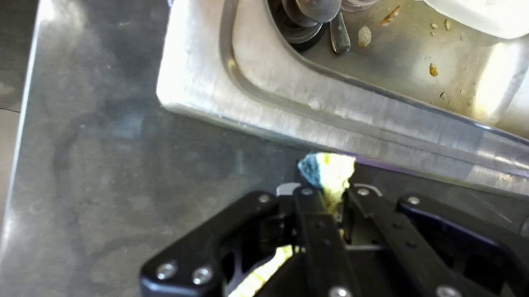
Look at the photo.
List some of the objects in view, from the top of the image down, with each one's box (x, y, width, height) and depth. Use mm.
1. stainless steel sink: [157, 0, 372, 193], 187 mm
2. metal spoon: [330, 12, 21, 42], 307 mm

